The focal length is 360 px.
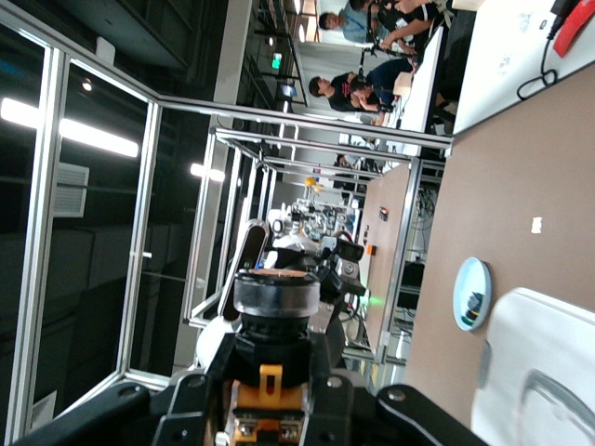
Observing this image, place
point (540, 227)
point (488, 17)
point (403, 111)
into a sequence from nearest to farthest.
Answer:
1. point (540, 227)
2. point (488, 17)
3. point (403, 111)

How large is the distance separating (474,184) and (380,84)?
2386 mm

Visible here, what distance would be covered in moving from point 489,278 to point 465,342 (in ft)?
0.680

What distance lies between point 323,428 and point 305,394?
0.178 ft

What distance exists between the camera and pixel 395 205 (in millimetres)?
2316

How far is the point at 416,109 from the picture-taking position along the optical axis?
2.246 metres

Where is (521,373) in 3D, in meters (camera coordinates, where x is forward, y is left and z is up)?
(0.407, -0.253, -0.170)

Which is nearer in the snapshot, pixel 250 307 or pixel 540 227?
pixel 250 307

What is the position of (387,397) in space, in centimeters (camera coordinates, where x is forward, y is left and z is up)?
(10.7, -2.6, -5.2)

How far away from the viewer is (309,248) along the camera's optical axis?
389 millimetres

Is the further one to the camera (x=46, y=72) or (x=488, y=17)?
(x=488, y=17)

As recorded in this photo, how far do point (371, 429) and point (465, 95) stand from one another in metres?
1.384

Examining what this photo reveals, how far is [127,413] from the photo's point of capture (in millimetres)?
102

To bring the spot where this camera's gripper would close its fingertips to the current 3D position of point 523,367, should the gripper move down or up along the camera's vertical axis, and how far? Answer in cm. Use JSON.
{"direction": "down", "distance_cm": 10.2}

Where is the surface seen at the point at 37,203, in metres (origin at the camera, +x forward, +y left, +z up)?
(0.912, 0.671, 0.055)

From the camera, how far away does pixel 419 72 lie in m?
2.347

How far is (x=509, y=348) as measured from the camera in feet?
1.431

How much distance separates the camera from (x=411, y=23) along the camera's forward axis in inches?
106.11

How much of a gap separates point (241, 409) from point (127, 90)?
1.349 m

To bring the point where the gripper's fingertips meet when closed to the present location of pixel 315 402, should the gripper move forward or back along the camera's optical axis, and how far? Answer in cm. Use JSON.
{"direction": "back", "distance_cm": 5.8}

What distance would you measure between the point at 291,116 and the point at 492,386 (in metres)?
1.129

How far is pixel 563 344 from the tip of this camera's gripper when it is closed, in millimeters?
330

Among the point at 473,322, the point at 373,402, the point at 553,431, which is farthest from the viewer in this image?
the point at 473,322

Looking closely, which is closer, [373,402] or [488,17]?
[373,402]

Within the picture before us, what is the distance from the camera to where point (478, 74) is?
1170 millimetres

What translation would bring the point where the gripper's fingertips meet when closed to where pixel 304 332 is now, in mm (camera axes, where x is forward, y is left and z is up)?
(-9, -13, 13)

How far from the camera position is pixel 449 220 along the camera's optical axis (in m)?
1.228
